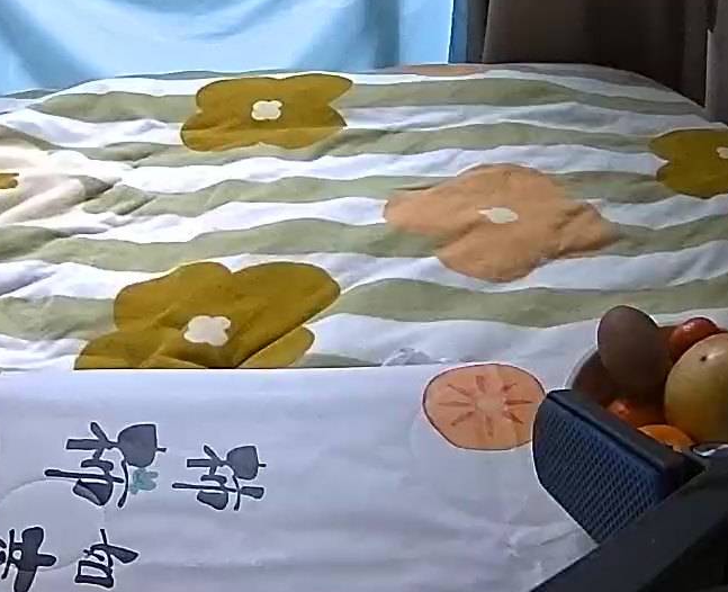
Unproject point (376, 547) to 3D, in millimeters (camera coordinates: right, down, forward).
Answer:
(9, 137, 442)

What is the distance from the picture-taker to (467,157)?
1.220 meters

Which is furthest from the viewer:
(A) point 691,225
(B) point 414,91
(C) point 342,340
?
(B) point 414,91

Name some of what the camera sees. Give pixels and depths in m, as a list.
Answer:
- printed cloth (278,501): 0.467 m

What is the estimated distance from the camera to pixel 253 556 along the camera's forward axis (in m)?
0.436

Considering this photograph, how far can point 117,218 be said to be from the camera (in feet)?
3.650

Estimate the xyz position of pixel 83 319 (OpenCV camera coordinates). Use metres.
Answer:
(-0.321, 0.030, 0.930)

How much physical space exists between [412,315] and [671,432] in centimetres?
48.6

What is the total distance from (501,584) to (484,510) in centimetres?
5.3

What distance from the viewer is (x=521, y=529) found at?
45.1cm

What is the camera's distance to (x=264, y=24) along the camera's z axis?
1.699m

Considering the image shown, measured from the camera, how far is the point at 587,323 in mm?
911

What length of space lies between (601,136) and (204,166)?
62.1cm

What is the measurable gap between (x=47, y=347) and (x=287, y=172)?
45.5 cm

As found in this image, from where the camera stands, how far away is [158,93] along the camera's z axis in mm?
1393

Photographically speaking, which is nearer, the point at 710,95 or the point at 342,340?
the point at 342,340

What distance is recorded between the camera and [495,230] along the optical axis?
106.2 cm
